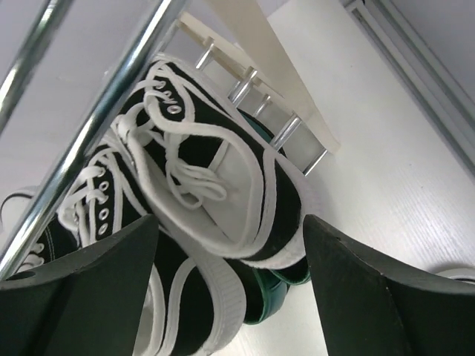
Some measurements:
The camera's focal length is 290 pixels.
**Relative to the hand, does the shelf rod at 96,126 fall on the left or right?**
Left.

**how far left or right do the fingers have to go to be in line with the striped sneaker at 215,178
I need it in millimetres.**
10 mm left.

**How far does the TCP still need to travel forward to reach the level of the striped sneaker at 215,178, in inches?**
1.6 in.

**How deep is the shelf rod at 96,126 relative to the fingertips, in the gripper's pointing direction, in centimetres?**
0.6 cm.

